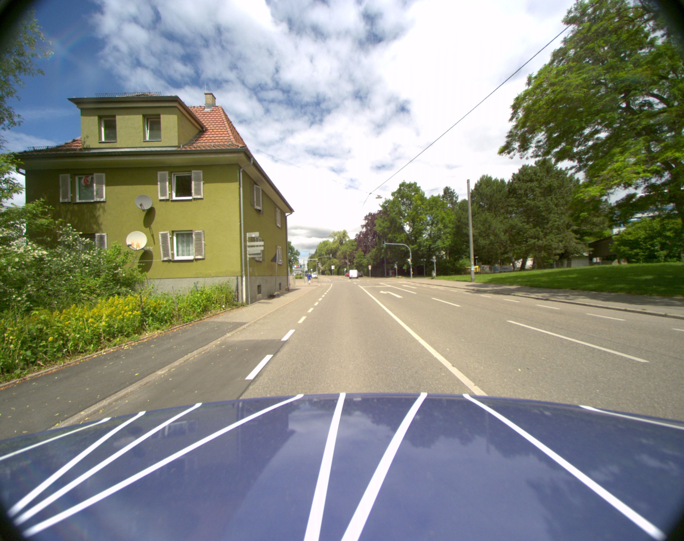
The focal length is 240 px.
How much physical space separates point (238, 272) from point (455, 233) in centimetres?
3911

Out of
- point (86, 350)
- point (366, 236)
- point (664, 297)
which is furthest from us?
point (366, 236)

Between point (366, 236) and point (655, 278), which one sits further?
point (366, 236)

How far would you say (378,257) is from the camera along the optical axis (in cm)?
5775

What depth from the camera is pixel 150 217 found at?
10.9 metres

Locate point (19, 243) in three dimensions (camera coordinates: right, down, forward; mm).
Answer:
(-6393, -590, 4745)

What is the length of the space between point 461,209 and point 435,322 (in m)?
39.2

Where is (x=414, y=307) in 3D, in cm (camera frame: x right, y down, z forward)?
(306, 149, 1037)

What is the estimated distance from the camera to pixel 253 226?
12.6m

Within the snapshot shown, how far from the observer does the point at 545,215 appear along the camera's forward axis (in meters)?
32.2

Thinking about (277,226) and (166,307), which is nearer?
(166,307)

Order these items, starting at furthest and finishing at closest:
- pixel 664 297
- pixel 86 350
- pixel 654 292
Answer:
pixel 654 292 → pixel 664 297 → pixel 86 350

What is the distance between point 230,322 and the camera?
8211 millimetres

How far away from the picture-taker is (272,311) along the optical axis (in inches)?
412

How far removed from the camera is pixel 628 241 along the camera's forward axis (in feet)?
78.3

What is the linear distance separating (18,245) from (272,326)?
217 inches

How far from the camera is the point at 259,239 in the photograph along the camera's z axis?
1341cm

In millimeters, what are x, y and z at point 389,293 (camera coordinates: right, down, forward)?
(3219, 1417, 16906)

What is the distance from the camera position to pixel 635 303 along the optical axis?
30.0ft

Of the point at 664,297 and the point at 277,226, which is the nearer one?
the point at 664,297

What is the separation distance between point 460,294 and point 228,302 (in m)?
13.2

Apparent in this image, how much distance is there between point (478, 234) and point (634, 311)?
104 feet

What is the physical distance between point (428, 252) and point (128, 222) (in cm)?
4463
